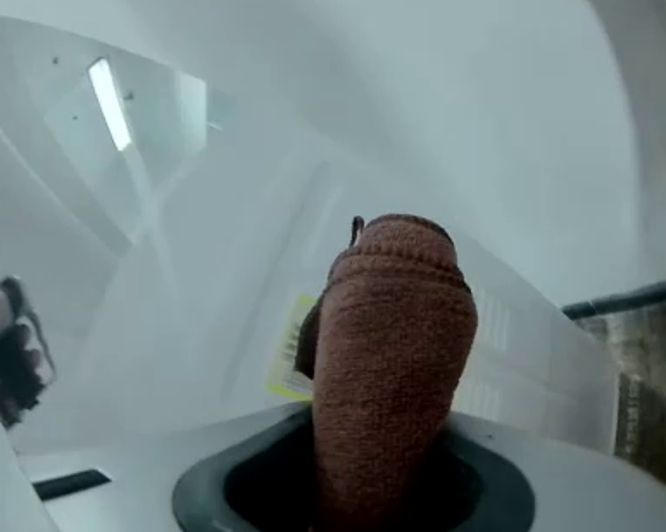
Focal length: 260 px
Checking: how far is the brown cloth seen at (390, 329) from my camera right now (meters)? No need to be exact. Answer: It's roughly 0.07 m from the lens.
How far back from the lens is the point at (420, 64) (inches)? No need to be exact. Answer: Close to 9 in.
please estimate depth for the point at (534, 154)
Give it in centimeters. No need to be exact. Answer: Roughly 26 cm from the viewpoint.
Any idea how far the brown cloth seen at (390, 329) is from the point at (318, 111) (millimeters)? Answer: Approximately 360 mm.
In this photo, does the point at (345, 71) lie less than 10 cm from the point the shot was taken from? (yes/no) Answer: No
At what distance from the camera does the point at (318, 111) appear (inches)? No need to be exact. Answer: That's 13 in.
